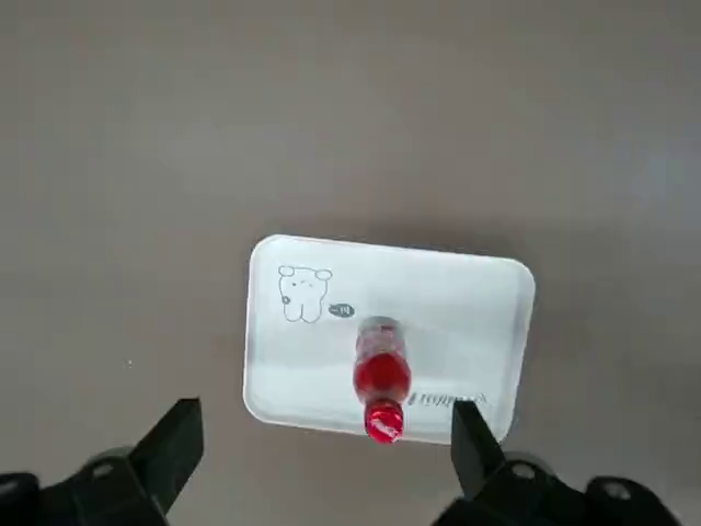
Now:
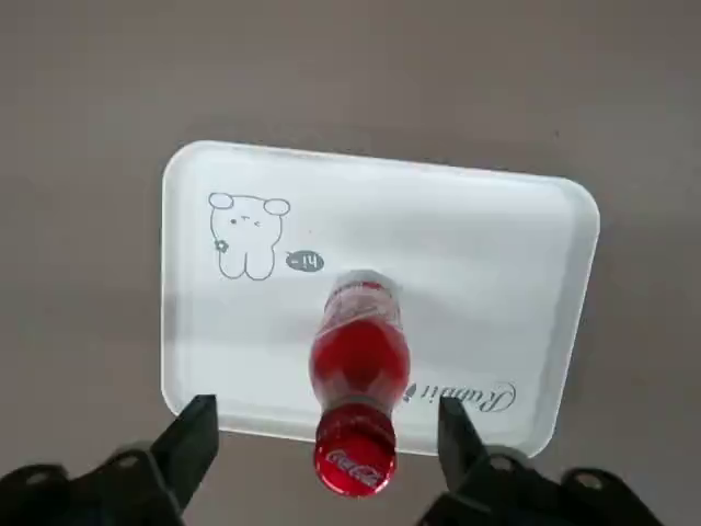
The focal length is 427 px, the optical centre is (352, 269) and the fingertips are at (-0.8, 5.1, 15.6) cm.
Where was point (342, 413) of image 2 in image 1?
[376, 402]
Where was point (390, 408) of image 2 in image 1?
[401, 402]
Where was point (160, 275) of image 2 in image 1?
[245, 319]
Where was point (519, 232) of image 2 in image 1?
[482, 293]
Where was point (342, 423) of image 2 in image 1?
[376, 407]
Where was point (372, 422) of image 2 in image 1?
[392, 407]
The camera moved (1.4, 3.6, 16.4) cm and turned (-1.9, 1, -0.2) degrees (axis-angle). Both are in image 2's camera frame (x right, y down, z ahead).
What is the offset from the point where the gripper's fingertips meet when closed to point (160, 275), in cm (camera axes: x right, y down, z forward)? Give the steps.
Same point in image 1: (245, 319)
Lens distortion: small
Without the rotation = (245, 319) rotated by (1.9, -1, 0.2) degrees = (237, 305)
Shift in x = 237 - 160 = 77 px
Pixels from centre = 237 - 352 = -115 px
Depth = (focal length * move right - pixels from centre * move ahead) / shift = (427 * 1.4 - (-115) * 16.4) / 77 = (597.8 - (-1886)) / 77 = 2483.8 / 77 = 32.3 cm
Right of the camera = (x - centre x) * depth / focal length = (160 - 352) * 32.3 / 427 = -14.5 cm
Down from the camera = (y - centre y) * depth / focal length = (275 - 269) * 32.3 / 427 = 0.5 cm
Offset = (right, down, depth) - fingertips = (-14.5, 0.5, 32.3) - (-0.8, 5.1, 15.6) = (-13.7, -4.6, 16.7) cm
Between the fingers? no
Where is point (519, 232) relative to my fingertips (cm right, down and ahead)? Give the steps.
Same point in image 1: (482, 293)
Lens distortion: small
Without the rotation = (482, 293) rotated by (1.9, -1, 0.2) degrees = (474, 279)
Shift in y = 279 - 232 = 47 px
Pixels from centre = 279 - 269 = 10 px
Depth = (focal length * move down - pixels from centre * move ahead) / shift = (427 * 3.6 - 10 * 16.4) / 47 = (1537.2 - 164) / 47 = 1373.2 / 47 = 29.2 cm
Right of the camera = (x - centre x) * depth / focal length = (519 - 352) * 29.2 / 427 = 11.4 cm
Down from the camera = (y - centre y) * depth / focal length = (232 - 269) * 29.2 / 427 = -2.5 cm
Offset = (right, down, depth) - fingertips = (11.4, -2.5, 29.2) - (-0.8, 5.1, 15.6) = (12.2, -7.6, 13.6) cm
Between the fingers? no
